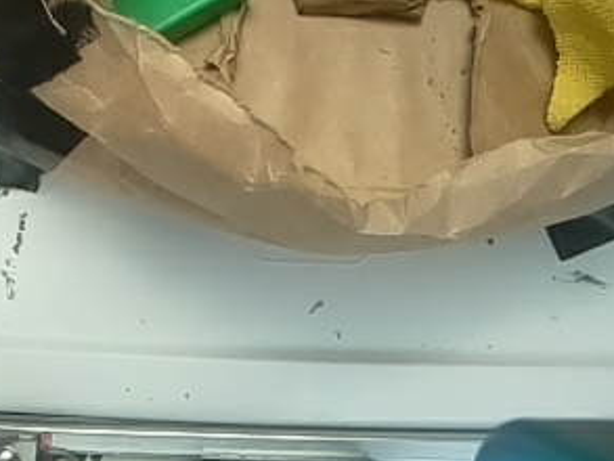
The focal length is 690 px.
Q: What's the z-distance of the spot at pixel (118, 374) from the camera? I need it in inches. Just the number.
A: 10.6
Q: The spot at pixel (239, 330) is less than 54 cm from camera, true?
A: Yes
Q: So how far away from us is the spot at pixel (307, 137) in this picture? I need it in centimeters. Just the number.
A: 29.1
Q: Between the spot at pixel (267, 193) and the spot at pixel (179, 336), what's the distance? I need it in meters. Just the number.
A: 0.123
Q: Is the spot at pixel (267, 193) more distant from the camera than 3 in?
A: Yes
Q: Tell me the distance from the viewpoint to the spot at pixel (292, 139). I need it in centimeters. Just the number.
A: 29.0
